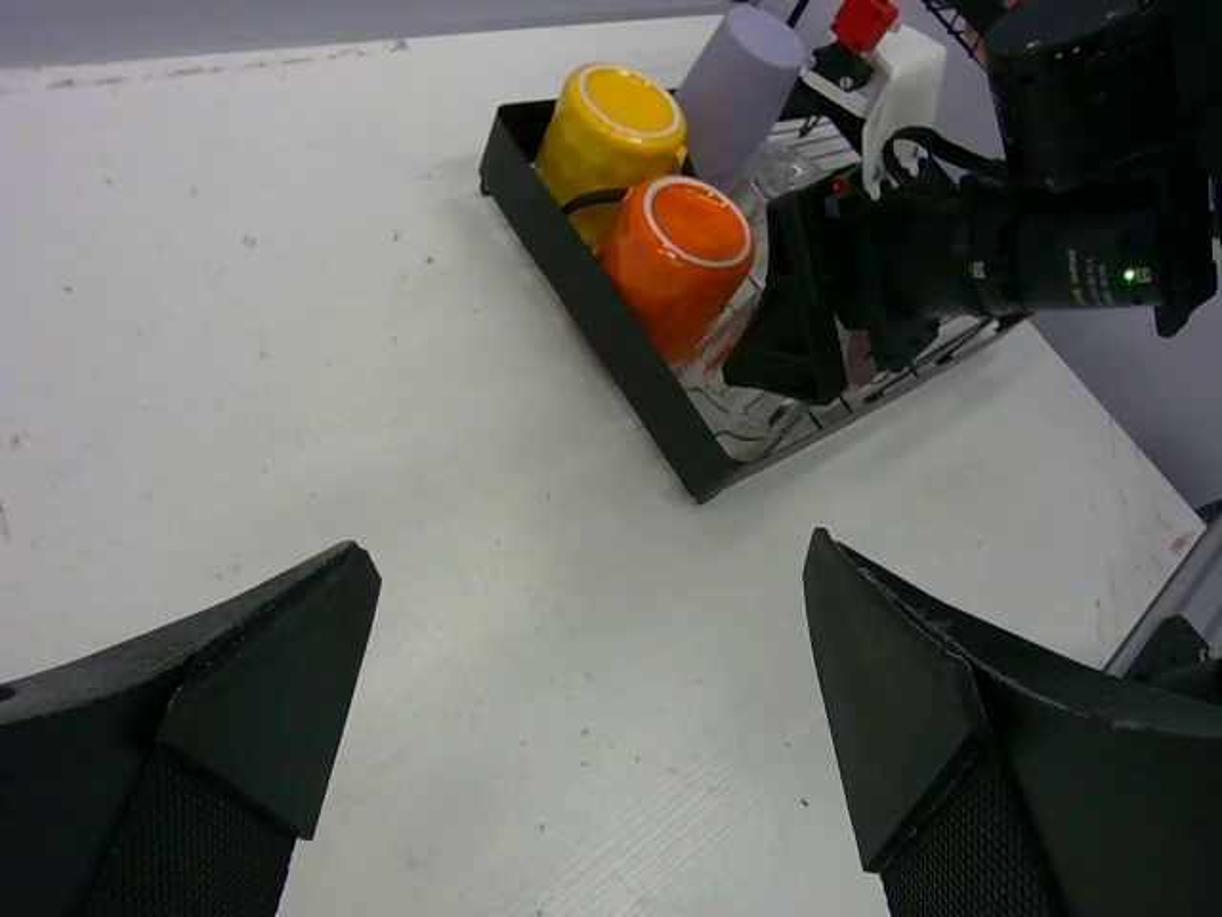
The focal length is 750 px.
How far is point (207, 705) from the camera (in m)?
0.086
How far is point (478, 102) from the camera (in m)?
0.582
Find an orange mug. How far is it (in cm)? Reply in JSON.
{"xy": [676, 253], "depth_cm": 41.6}
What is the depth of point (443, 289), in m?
0.485
